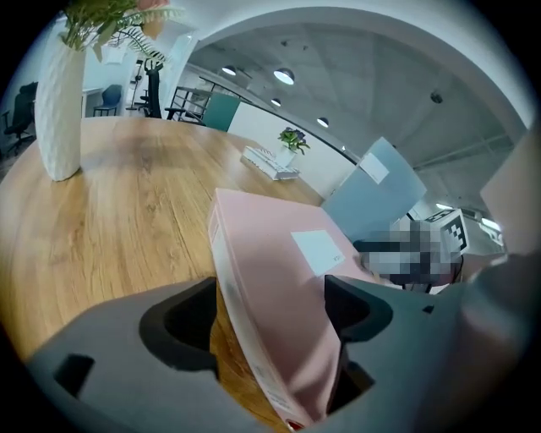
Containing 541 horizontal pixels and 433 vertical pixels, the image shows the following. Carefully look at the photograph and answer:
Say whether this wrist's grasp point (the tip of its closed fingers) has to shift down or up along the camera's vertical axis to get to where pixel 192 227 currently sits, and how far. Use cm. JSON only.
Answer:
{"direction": "up", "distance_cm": 3.7}

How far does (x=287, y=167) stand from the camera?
0.512 meters

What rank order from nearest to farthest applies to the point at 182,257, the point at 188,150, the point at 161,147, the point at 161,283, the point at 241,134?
1. the point at 161,283
2. the point at 182,257
3. the point at 161,147
4. the point at 188,150
5. the point at 241,134

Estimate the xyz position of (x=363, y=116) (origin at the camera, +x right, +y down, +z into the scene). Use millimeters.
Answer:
(3619, -3806, 3538)

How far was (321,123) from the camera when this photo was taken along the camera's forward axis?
449.3cm

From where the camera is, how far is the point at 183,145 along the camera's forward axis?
28.0 cm

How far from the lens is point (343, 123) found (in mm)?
4140

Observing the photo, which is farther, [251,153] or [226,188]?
[251,153]

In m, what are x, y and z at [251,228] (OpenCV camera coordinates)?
(-0.018, 0.014, 0.122)

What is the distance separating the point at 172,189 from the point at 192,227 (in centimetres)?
8.0

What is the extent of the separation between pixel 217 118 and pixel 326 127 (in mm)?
5368

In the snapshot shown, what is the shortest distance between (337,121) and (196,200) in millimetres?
6336

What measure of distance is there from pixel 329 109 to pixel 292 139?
6.137 meters

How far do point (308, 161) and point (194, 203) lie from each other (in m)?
0.609

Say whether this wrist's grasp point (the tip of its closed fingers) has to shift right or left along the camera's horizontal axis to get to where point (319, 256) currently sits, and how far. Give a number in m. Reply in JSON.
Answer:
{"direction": "right", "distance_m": 0.042}

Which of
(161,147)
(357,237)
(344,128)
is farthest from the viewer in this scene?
(344,128)

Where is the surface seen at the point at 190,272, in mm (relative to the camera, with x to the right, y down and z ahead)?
(-80, 59, 110)

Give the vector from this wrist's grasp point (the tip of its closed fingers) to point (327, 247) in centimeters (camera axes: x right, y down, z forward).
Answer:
(5.8, -1.5, 2.6)

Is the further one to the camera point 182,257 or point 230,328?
point 182,257

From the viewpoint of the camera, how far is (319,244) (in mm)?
133

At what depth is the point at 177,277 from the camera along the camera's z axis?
10.0 centimetres

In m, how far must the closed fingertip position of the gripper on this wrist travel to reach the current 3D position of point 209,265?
0.076

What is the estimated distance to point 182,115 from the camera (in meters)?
1.870

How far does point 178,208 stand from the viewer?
0.155 m

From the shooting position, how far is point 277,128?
68.0 centimetres

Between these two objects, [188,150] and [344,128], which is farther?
[344,128]

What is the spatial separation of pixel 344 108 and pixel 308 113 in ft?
5.288
